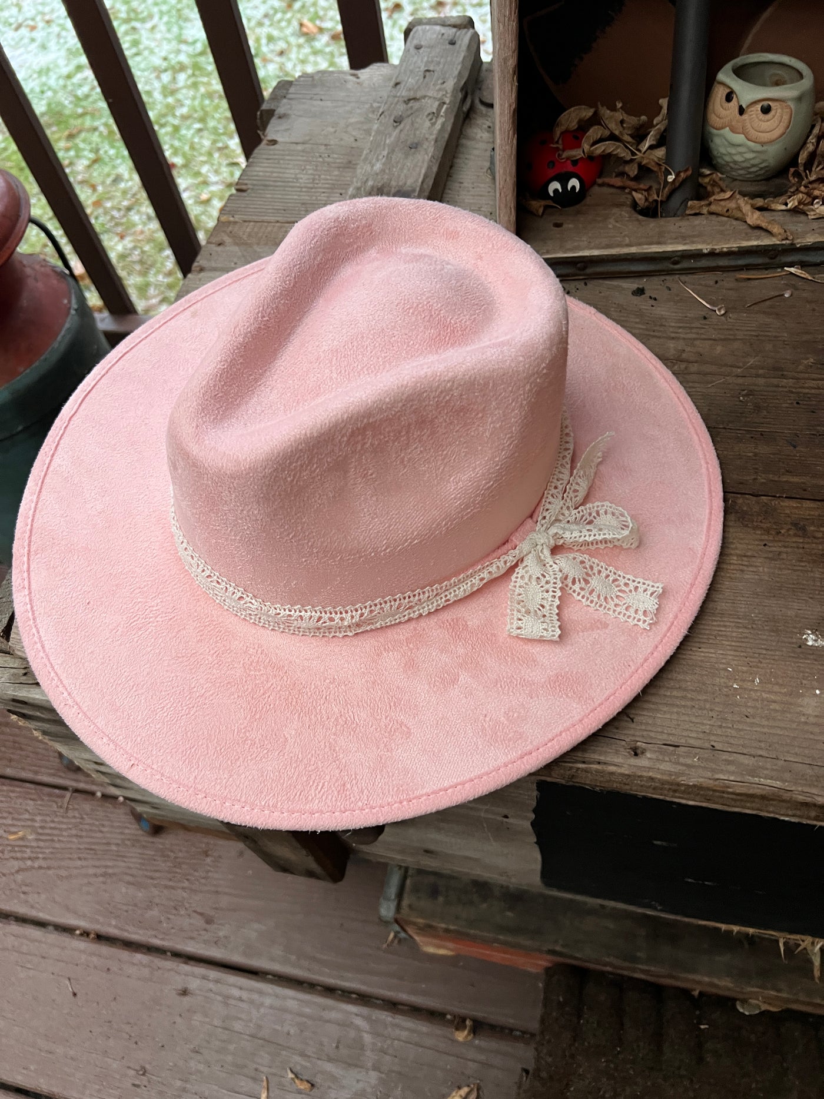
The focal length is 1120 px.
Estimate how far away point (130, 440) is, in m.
0.676
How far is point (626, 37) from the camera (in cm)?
79.0
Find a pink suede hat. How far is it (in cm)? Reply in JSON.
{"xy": [361, 528], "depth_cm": 55.2}
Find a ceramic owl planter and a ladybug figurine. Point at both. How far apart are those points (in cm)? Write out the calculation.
Ceramic owl planter: at (758, 115), depth: about 73.6 cm
Ladybug figurine: at (557, 169), depth: about 77.8 cm
Difference across the image: about 12.8 cm
Depth difference = 77.8 - 73.6 = 4.2 cm
Straight-line distance = sqrt(difference across the image^2 + depth difference^2) = sqrt(12.8^2 + 4.2^2) = 13.5 cm
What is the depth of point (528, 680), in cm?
57.6
